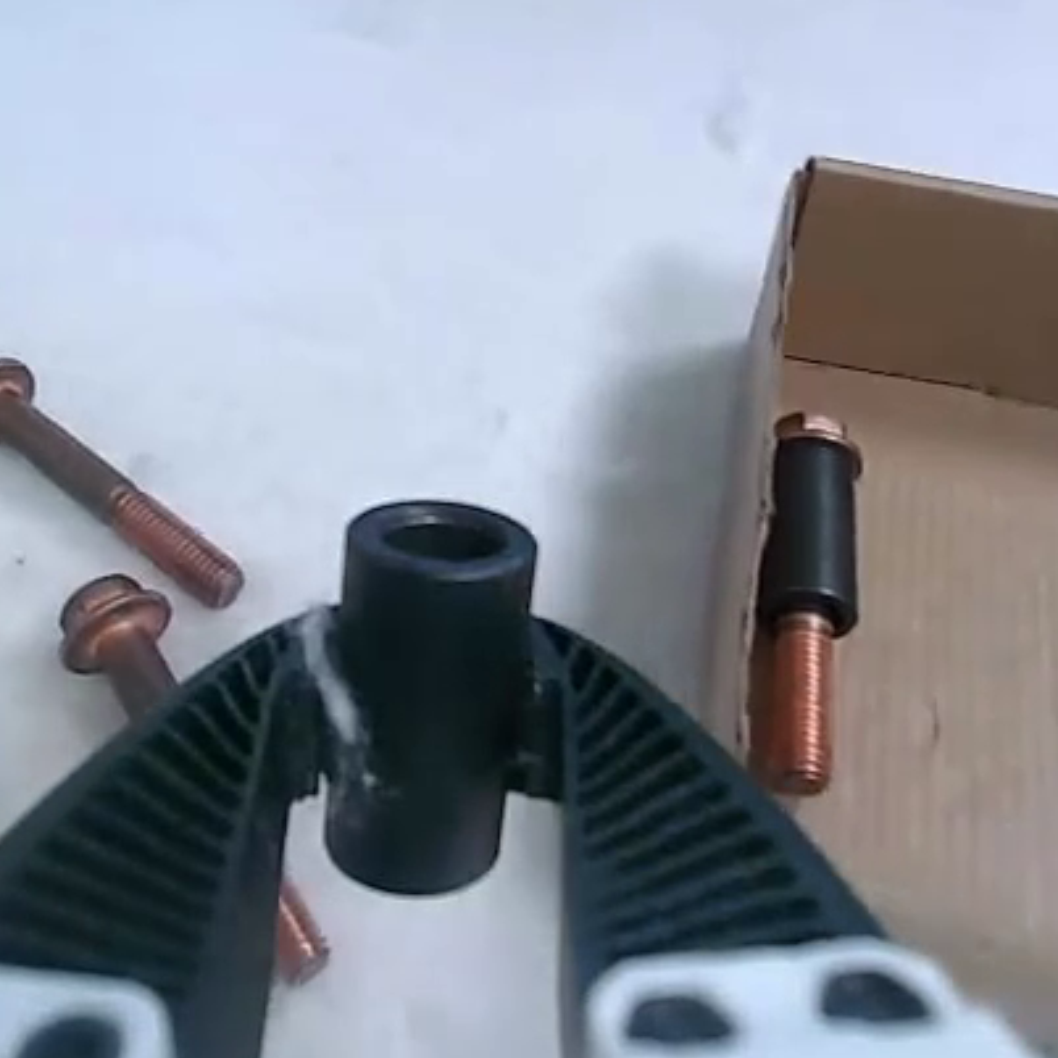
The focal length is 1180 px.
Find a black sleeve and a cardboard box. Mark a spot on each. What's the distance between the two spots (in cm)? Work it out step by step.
Black sleeve: at (435, 585), depth ≈ 11.5 cm
Cardboard box: at (998, 293), depth ≈ 26.3 cm
Offset across the image ≈ 12.9 cm
Depth offset = 26.3 - 11.5 = 14.8 cm
Straight-line distance = √(offset across the image² + depth offset²) = √(12.9² + 14.8²) = 19.6 cm
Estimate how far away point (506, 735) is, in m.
0.124
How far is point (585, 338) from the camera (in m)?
0.303
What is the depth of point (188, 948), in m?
0.085
